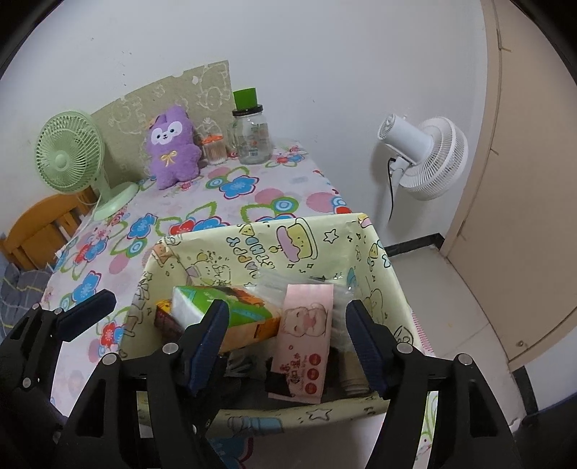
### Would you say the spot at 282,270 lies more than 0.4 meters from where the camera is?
No.

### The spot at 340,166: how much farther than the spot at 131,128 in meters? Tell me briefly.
By about 0.251 meters.

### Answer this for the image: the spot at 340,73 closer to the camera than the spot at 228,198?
No.

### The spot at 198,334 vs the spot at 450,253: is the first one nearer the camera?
Yes.

